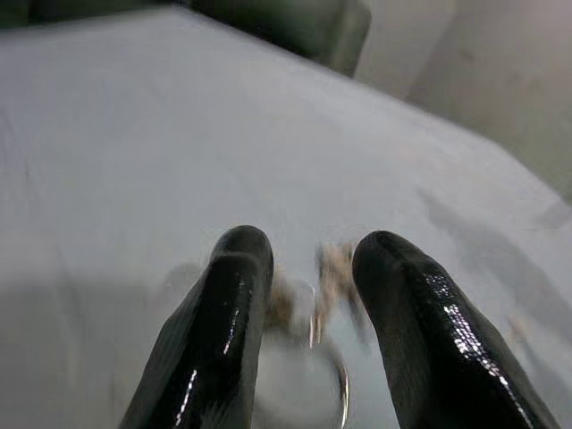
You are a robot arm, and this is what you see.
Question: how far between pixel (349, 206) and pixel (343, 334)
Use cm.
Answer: about 12.0 centimetres

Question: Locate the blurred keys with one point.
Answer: (333, 272)

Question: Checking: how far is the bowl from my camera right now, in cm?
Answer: no bowl in view

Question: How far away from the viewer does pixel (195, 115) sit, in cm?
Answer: about 28.4 centimetres

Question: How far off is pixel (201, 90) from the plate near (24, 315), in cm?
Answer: not in the image

